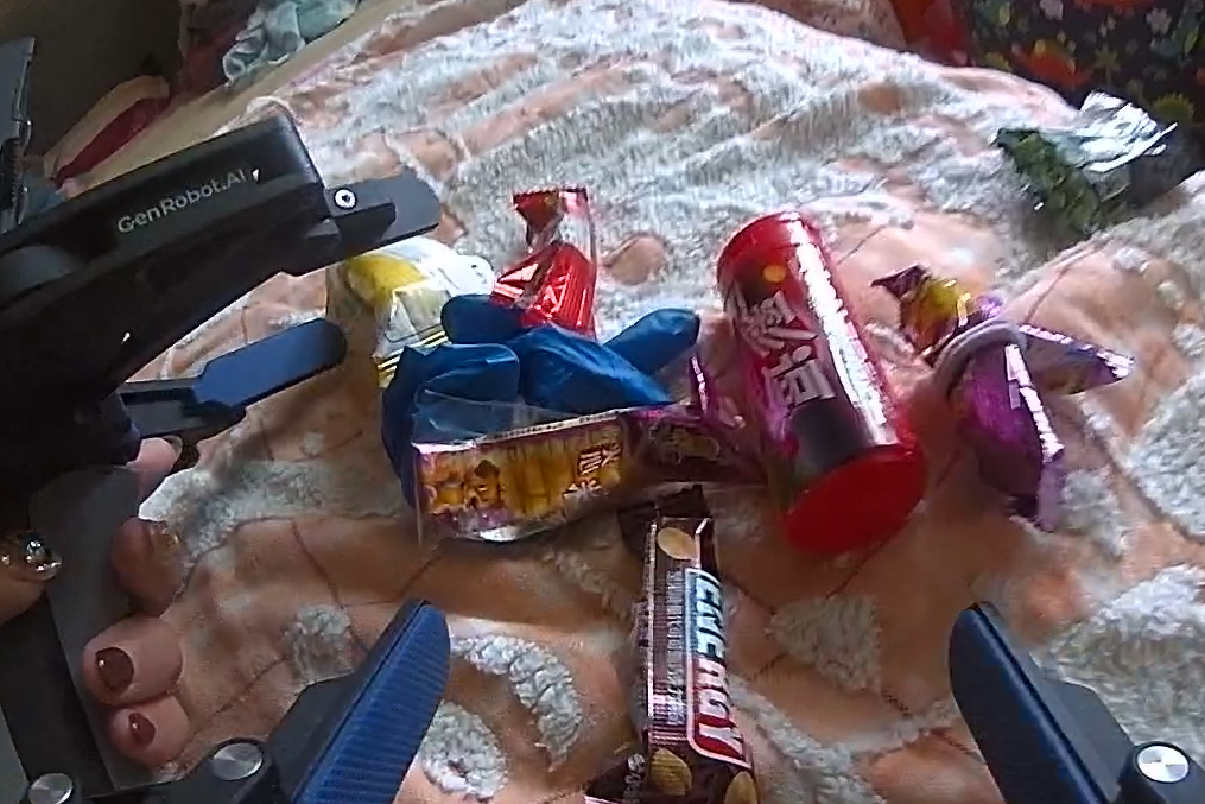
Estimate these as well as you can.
<question>What width must the gripper clear to close on the red tube can at column 839, row 453? Report lengths in m. Answer in JSON.</question>
<answer>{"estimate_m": 0.03}</answer>
<question>Find the real distance, not the image one, between the dinosaur-print bag at column 1150, row 19 and the snack wrapper at column 682, row 785. Report lengths in m. Answer in JSON.</question>
<answer>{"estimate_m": 1.05}</answer>
